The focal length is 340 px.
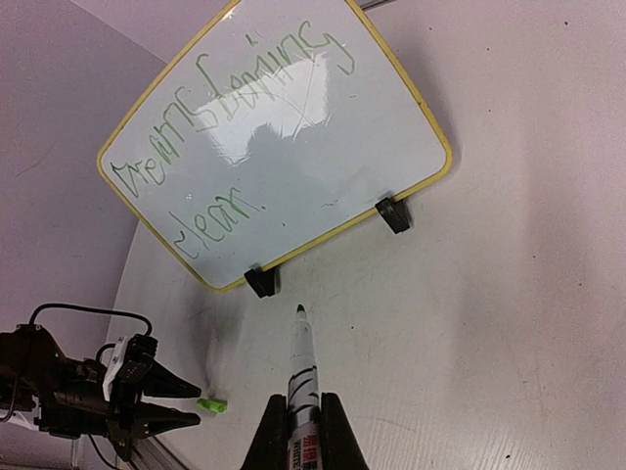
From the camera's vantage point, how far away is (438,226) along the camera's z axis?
271 millimetres

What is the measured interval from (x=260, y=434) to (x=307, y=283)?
0.267m

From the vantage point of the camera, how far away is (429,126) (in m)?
0.238

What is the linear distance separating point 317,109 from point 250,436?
326 millimetres

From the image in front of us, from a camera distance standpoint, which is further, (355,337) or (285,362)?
(285,362)

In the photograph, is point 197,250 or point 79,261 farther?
point 79,261

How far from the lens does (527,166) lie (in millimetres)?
233

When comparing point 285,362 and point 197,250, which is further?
point 197,250

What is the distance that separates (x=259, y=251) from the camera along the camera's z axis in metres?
0.338

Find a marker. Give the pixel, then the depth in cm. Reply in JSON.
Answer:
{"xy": [302, 367], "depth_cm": 10.6}

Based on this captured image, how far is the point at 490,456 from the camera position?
0.587ft

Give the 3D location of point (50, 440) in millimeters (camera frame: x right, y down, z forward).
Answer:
(-595, 474, 527)

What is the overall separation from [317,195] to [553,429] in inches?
10.39

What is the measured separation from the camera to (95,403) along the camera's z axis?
0.901 feet

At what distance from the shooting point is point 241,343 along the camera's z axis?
371 millimetres

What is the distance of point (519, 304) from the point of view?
0.682ft

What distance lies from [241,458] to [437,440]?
0.717ft

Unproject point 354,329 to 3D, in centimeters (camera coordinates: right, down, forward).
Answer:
(4.3, 8.2, 28.8)
